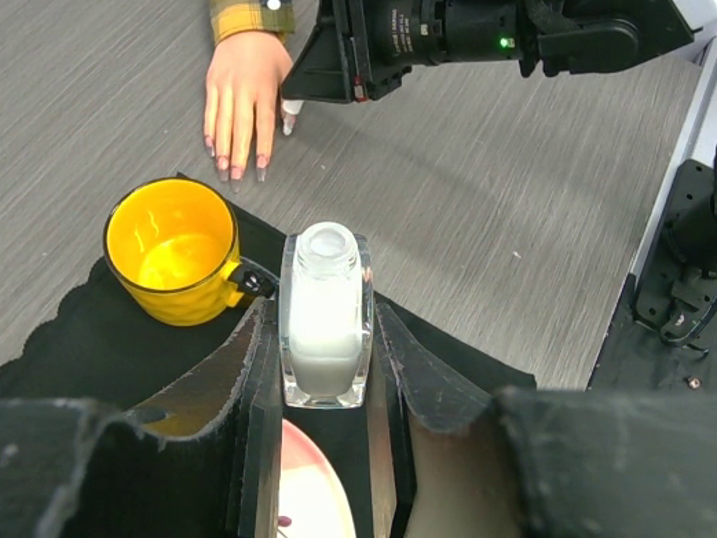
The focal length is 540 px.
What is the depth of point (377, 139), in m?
0.53
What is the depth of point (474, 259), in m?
0.48
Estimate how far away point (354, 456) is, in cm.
38.8
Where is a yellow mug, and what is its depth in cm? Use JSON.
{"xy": [178, 251], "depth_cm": 44.2}
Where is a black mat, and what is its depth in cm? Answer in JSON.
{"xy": [61, 340], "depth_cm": 40.6}
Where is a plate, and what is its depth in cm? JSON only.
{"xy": [308, 519], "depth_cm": 36.1}
